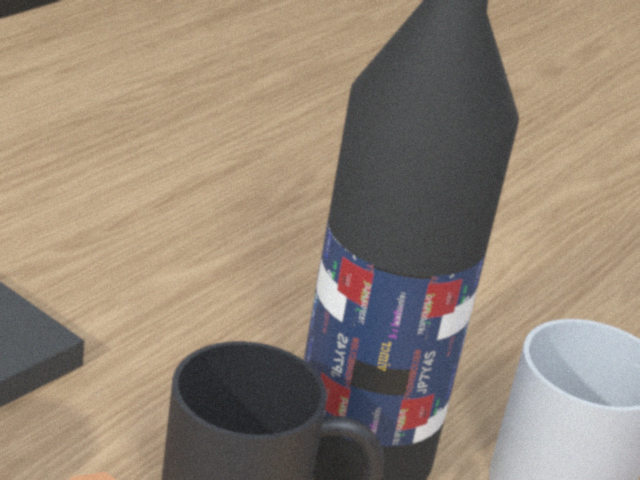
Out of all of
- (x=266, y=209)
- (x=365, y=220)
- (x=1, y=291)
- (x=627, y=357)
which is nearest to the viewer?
(x=365, y=220)

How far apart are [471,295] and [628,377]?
13.4cm

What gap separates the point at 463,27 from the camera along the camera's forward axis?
2.086 ft

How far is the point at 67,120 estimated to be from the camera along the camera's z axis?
1.098m

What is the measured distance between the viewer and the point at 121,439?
771 mm

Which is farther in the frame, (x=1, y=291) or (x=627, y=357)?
(x=1, y=291)

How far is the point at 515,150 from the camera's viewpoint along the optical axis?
1173 millimetres

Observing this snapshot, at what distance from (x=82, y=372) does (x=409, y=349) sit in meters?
0.228

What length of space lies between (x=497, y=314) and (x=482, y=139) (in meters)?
0.319

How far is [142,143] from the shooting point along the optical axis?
1.083 m

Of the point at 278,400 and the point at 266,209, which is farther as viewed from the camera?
the point at 266,209

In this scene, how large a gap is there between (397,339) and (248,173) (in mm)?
394

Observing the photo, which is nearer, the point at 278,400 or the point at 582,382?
the point at 278,400

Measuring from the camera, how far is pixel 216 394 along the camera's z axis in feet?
2.328

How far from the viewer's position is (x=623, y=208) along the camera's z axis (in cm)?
110.9

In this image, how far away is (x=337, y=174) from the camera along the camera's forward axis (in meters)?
0.691

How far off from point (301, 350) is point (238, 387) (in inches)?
6.45

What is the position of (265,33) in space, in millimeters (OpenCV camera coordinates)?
(-54, -206, 1316)

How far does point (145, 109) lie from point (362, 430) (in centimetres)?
53.5

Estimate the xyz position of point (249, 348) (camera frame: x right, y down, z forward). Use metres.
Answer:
(-0.037, 0.057, 0.698)

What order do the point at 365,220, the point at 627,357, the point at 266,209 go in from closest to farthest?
1. the point at 365,220
2. the point at 627,357
3. the point at 266,209

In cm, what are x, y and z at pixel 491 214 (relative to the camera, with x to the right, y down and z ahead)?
(8.9, -1.3, 68.4)

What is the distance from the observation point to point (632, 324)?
958 mm
